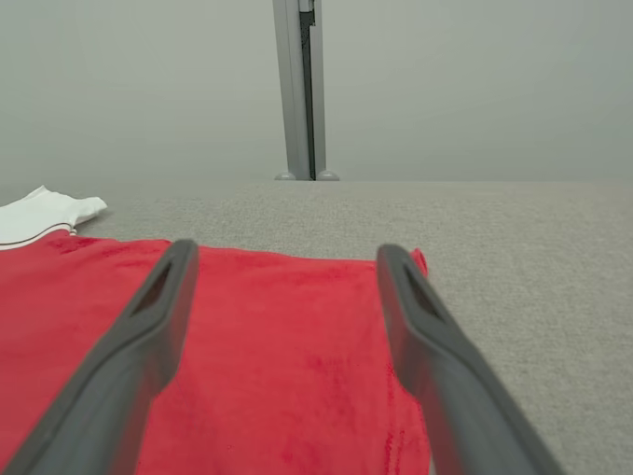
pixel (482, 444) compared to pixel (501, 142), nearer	pixel (482, 444)
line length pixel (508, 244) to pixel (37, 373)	31.2 centimeters
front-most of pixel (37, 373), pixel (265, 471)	pixel (265, 471)
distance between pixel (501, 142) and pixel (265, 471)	63.5 centimeters
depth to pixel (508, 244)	33.3 centimeters
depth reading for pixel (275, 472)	18.6 centimeters
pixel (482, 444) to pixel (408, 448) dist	14.1 centimeters
